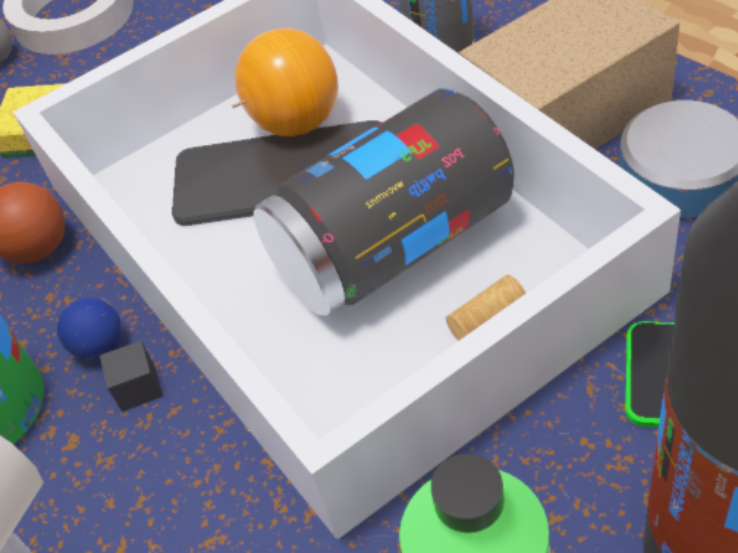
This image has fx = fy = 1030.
How far are the ball seen at (21, 222) and the can seen at (685, 153) from each other? Roughly is fine. Spell it out. eighteen inches
In terms of distance from the camera, by what margin does the can seen at (685, 153) exceed the spot at pixel (415, 511)? Roughly is fine. Spell it out. nine inches
I want to know how far the ball seen at (21, 222) is from the camera. Roughly is fine. Spell it out. twenty-eight inches
So how far away from us is the jar seen at (386, 200) in this picture? Roughly is fine. Spell it out. twenty-four inches
Which one is less deep in the scene, the spot at pixel (212, 298) or the spot at pixel (166, 141)? the spot at pixel (212, 298)
I'd like the distance from the camera to the spot at pixel (565, 338). Roughly is fine. Spell it out. twenty-three inches
Is the spot at pixel (391, 226) or is the spot at pixel (467, 503) the farther one from the camera? the spot at pixel (391, 226)
